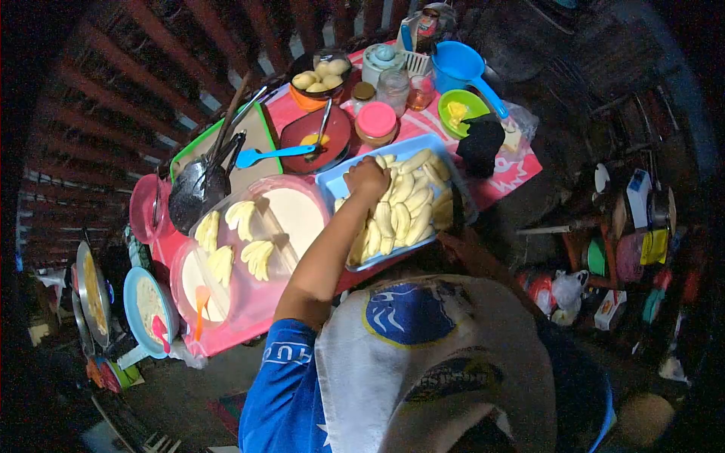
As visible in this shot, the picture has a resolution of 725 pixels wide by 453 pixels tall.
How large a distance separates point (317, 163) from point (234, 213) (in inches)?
9.32

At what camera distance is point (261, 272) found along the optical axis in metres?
0.44

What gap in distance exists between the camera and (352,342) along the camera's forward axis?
206 millimetres

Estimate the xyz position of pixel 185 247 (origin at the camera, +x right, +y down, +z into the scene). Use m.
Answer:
(-0.509, 0.056, 0.488)

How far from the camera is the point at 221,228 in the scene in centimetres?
46.6

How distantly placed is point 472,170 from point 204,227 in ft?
2.19

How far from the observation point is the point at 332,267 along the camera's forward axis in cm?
33.1

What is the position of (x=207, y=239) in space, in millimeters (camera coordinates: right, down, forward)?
(-379, 29, 443)

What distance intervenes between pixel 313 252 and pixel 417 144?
38.5 centimetres

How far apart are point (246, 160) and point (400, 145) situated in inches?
16.01

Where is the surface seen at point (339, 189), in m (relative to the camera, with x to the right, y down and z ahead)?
(-0.075, -0.090, 0.549)

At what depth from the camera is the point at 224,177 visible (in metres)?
0.55

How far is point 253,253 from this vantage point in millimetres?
440

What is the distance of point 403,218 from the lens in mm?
490

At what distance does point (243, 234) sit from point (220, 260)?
0.09m

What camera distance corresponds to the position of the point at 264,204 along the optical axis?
0.52 m

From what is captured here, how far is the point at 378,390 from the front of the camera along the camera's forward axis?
150 mm
